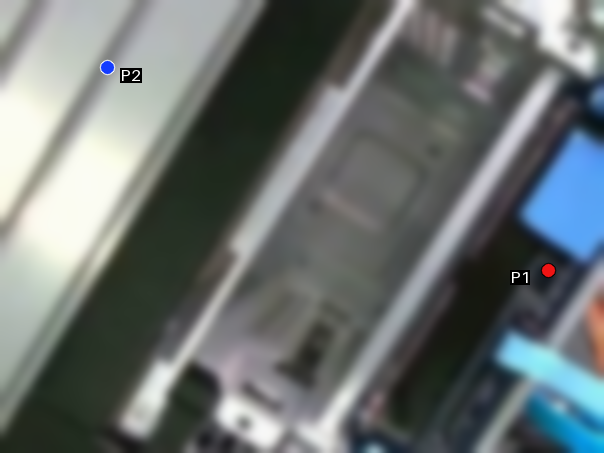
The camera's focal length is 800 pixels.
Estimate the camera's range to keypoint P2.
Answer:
I'd say 0.367 m.
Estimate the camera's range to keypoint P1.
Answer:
It's about 0.196 m away.
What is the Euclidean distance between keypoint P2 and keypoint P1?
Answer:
approx 0.240 m
